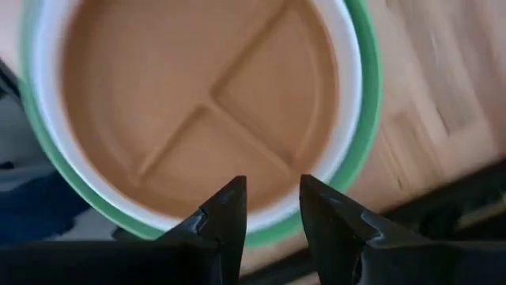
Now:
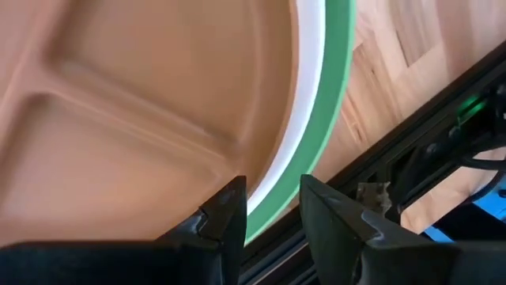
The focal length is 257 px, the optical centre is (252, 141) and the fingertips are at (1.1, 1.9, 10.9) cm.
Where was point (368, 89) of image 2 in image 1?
[409, 147]
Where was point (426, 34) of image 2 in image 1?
[465, 110]
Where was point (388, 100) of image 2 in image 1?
[429, 160]
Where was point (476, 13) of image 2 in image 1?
out of view
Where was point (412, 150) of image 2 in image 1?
[449, 204]
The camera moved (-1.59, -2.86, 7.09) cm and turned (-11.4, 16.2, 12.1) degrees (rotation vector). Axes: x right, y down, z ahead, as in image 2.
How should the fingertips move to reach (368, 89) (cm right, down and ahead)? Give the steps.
Match in image 1: (409, 147)
Lens distortion: small
Without the rotation = (409, 147) rotated by (11.4, -16.2, -12.1) degrees = (318, 75)
Disparity in x = 318 - 368 = -50 px
Pixels from centre = 318 - 252 = 66 px
Depth = (focal length * move right - pixels from centre * move ahead) / disparity = (257 * (-1.59) - 66 * 7.09) / (-50) = (-408.63 - 467.94) / (-50) = -876.57 / (-50) = 17.5 cm
Right of the camera = (x - centre x) * depth / focal length = (368 - 252) * 17.5 / 257 = 7.9 cm
Down from the camera = (y - centre y) * depth / focal length = (89 - 141) * 17.5 / 257 = -3.5 cm
Offset = (right, down, depth) - fingertips = (7.9, -3.5, 17.5) - (1.1, 1.9, 10.9) = (6.8, -5.4, 6.6) cm
Between the fingers? no
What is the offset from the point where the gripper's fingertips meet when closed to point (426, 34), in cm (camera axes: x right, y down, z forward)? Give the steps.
Match in image 1: (465, 110)
Lens distortion: small
Without the rotation = (465, 110) rotated by (11.4, -16.2, -12.1) degrees = (357, 33)
Disparity in x = 357 - 426 = -69 px
Pixels from centre = 357 - 252 = 105 px
Depth = (focal length * move right - pixels from centre * move ahead) / disparity = (257 * (-1.59) - 105 * 7.09) / (-69) = (-408.63 - 744.45) / (-69) = -1153.08 / (-69) = 16.7 cm
Right of the camera ~ 11.5 cm
Down from the camera ~ -7.0 cm
Offset = (right, down, depth) - fingertips = (11.5, -7.0, 16.7) - (1.1, 1.9, 10.9) = (10.4, -8.9, 5.8) cm
Between the fingers? no
